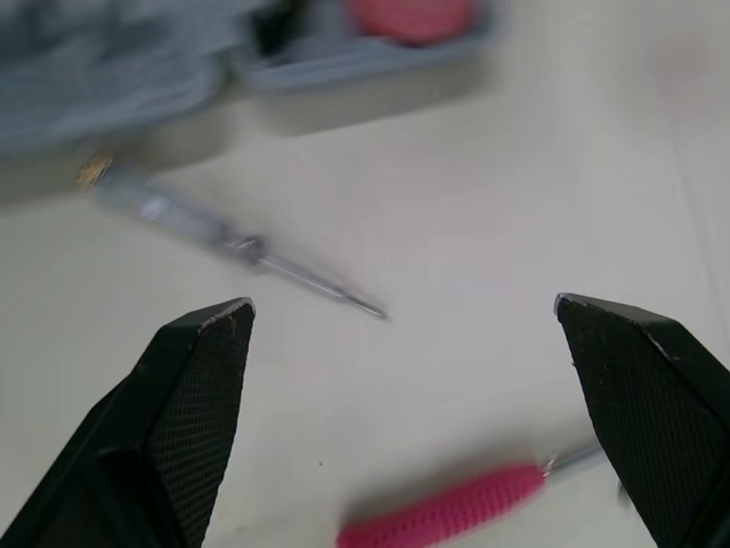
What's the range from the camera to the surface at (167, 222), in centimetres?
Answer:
About 17 centimetres.
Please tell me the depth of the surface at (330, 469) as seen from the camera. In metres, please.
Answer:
About 0.19 metres.
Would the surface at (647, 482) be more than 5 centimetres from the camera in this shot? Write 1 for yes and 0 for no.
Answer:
1
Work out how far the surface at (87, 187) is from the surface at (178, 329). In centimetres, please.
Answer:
Straight line: 12 centimetres.
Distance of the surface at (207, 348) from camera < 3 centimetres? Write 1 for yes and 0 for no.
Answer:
0
